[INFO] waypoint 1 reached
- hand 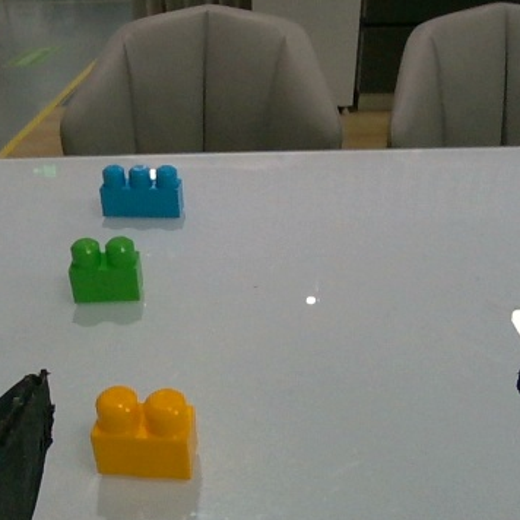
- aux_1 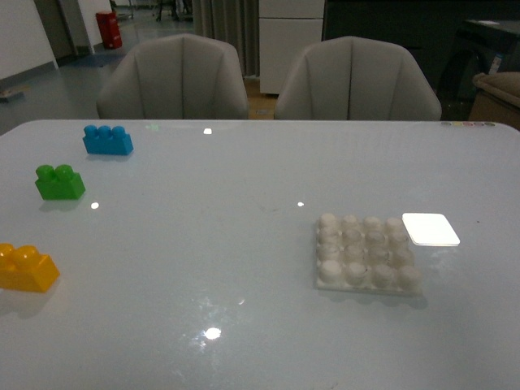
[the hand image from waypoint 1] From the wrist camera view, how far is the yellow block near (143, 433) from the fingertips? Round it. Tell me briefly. 29 cm away.
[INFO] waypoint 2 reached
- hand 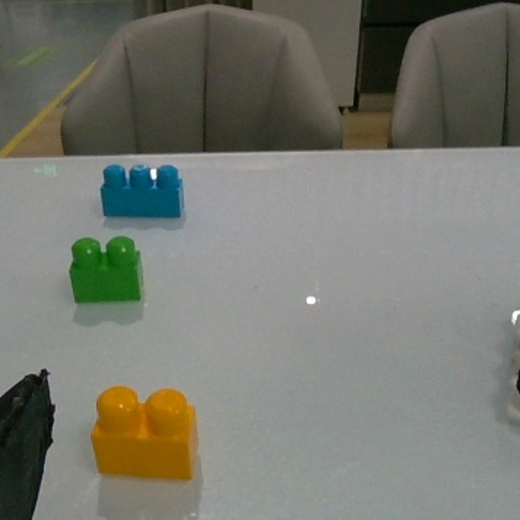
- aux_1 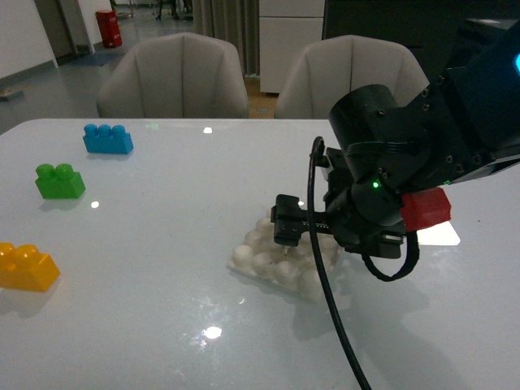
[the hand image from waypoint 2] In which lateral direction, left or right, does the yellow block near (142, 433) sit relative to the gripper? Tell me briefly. Hmm, left.
